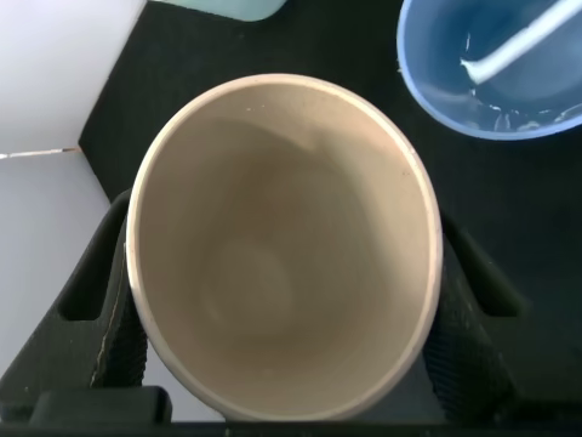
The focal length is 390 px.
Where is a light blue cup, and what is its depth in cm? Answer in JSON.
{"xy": [566, 83], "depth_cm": 19.3}
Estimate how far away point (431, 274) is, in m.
0.082
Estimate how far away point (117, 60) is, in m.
0.435
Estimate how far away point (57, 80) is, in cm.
41.6
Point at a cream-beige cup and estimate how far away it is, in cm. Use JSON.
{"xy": [246, 249], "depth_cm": 13.6}
